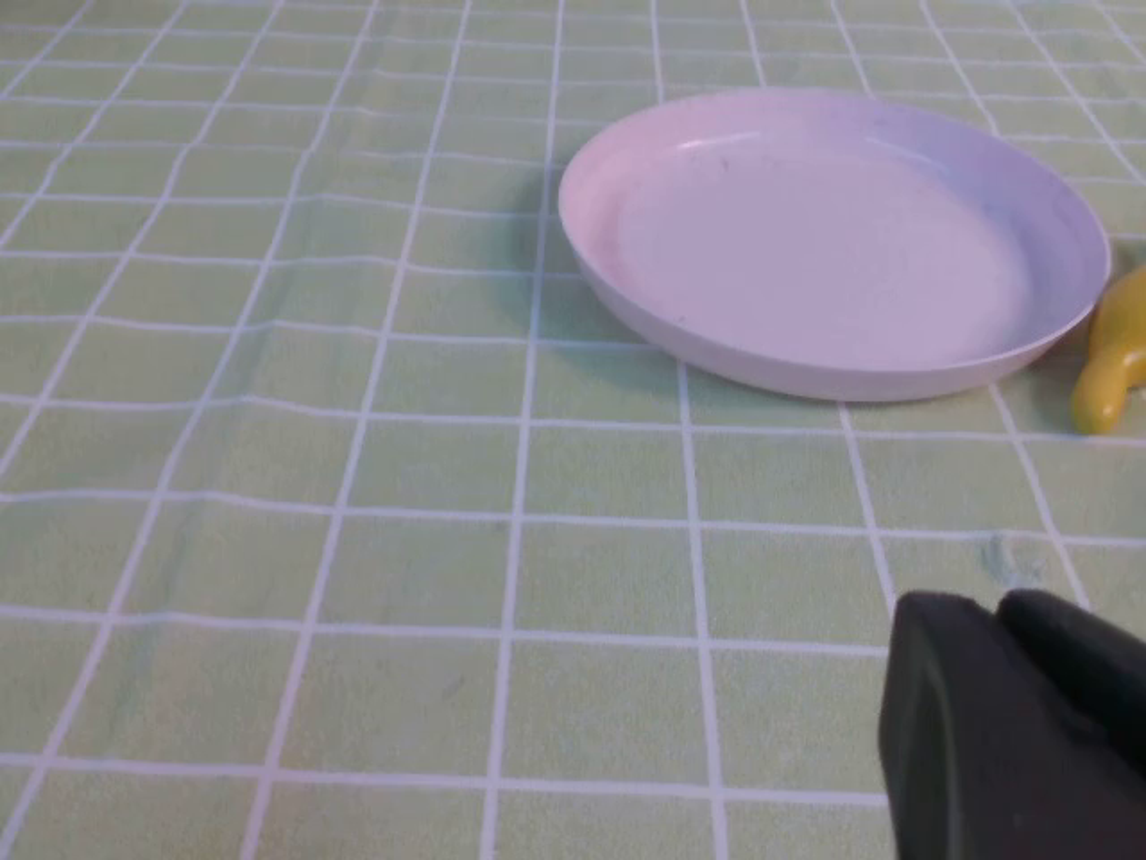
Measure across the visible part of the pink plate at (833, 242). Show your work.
Real size ~ 18.0 cm
Opposite edges: (559, 200), (1101, 291)
Size in pixels = sqrt((1101 - 559)**2 + (291 - 200)**2) = 550 px
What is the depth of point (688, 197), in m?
0.419
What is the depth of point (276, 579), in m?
0.275
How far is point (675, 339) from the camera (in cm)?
33.2
